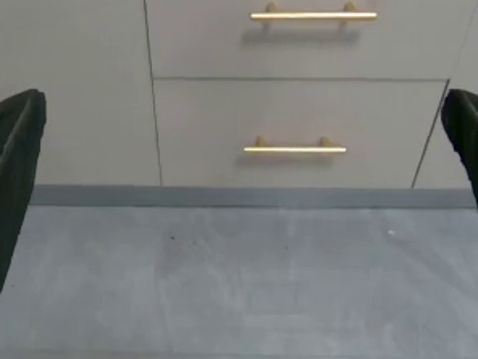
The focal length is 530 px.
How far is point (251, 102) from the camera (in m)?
0.766
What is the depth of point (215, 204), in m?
0.960
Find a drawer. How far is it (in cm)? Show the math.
Location: (217, 114)
Edge pixels: (159, 134), (427, 134)
Span in pixels = 427 - 159 = 268 px
True span ≈ 40.3 cm
Depth = focal length · true span / span in pixels = 530 · 40.3 / 268 = 79.7 cm
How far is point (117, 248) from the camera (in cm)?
88.9
